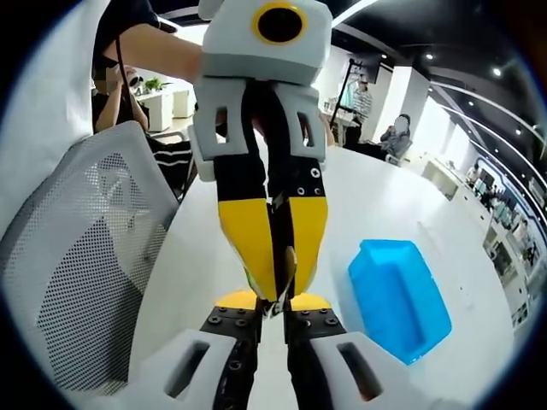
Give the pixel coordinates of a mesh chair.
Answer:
(86, 248)

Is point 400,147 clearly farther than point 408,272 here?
Yes

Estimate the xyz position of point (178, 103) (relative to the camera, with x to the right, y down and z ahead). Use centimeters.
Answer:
(-201.4, -221.0, 292.3)

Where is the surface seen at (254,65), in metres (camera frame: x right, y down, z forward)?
(-0.012, -0.084, 0.080)

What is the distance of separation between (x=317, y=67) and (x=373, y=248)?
21.9 cm

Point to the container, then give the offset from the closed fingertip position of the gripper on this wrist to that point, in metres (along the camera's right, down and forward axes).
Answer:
(397, 299), offset (0.178, 0.072, 0.070)

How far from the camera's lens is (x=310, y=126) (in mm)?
96

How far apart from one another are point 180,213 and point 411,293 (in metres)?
0.382

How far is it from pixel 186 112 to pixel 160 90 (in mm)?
822

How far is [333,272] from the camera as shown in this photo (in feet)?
0.735

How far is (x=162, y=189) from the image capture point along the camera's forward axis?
237 millimetres

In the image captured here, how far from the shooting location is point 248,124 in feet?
0.288

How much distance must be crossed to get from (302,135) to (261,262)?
6.9 centimetres

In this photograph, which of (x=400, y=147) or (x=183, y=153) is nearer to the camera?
(x=183, y=153)

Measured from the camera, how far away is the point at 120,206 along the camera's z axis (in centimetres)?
16.6

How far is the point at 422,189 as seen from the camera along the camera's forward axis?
2.041ft

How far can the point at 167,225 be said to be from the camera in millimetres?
245

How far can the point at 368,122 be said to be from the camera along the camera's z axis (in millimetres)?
3469

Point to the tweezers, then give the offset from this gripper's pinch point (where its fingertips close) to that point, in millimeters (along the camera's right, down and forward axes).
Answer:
(290, 259), offset (3, -40, -49)

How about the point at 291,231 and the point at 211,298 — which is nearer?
the point at 291,231
